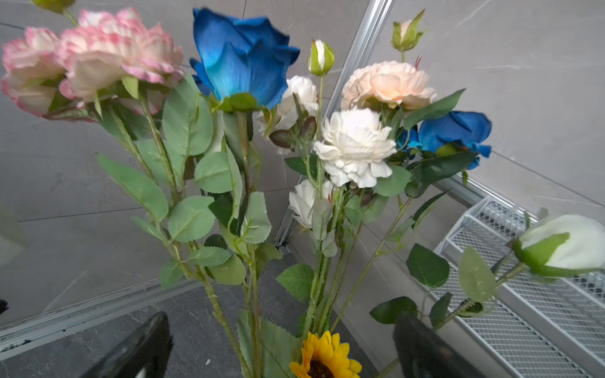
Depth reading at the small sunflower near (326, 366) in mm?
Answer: 242 mm
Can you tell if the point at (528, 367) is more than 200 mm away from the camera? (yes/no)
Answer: Yes
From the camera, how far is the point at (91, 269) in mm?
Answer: 424 mm
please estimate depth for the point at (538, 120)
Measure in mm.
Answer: 353 mm
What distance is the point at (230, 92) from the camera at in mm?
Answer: 131 mm
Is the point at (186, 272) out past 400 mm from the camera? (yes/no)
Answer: No
